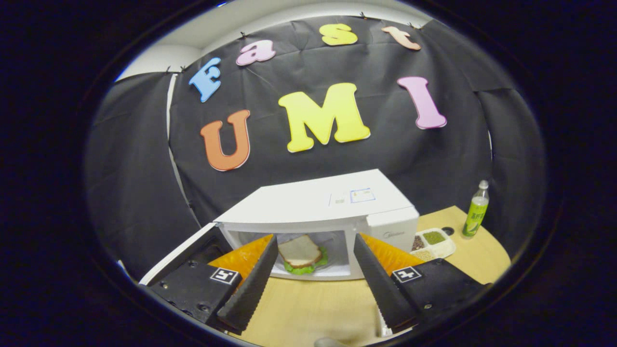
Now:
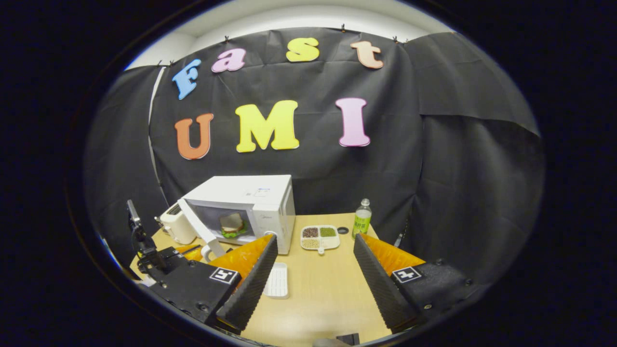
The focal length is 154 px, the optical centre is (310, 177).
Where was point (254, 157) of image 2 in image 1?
[311, 157]
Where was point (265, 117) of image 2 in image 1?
[319, 105]
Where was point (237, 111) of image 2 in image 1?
[281, 101]
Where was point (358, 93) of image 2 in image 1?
[414, 72]
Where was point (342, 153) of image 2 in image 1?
[421, 138]
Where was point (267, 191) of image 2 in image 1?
[368, 192]
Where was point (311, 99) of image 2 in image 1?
[368, 81]
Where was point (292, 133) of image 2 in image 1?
[359, 120]
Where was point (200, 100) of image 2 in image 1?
[229, 97]
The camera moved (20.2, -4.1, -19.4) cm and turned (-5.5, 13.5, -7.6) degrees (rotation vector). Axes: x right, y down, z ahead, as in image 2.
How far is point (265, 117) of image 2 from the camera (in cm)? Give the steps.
In image 1: (319, 105)
Lens distortion: too large to triangulate
Estimated depth ~ 74.9 cm
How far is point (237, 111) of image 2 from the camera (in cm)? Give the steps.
In image 1: (281, 101)
Lens distortion: too large to triangulate
Estimated depth ~ 71.6 cm
